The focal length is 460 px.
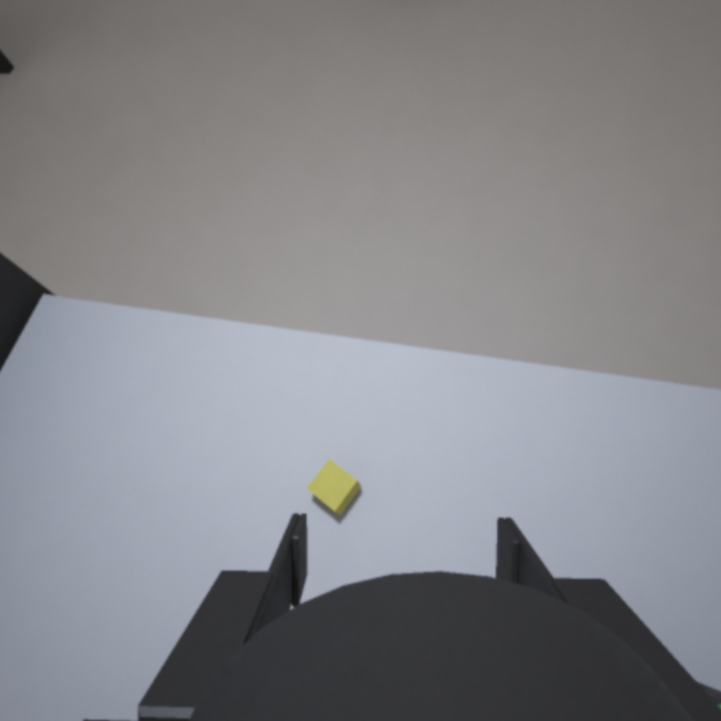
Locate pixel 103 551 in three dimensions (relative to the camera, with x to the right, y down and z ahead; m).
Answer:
(-0.184, 0.137, 0.333)

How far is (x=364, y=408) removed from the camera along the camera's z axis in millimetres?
358

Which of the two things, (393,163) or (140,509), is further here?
(393,163)

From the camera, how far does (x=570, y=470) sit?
12.76 inches

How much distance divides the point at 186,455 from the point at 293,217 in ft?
3.311

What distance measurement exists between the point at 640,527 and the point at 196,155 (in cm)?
147.3

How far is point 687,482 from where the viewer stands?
0.314 meters

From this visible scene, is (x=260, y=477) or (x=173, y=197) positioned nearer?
(x=260, y=477)

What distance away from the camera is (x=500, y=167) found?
1.254 m

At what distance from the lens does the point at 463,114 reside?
1351 mm

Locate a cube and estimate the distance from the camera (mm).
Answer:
(334,486), 311 mm

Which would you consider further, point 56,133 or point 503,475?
point 56,133

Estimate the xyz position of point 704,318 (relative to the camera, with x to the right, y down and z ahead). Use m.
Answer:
(0.754, -0.092, 1.020)

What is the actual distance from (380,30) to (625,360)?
1339mm

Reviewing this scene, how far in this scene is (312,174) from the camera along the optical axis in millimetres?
1313

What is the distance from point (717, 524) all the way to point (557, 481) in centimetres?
10.0

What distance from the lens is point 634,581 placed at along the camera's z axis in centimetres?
29.3

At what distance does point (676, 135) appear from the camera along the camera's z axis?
4.068ft
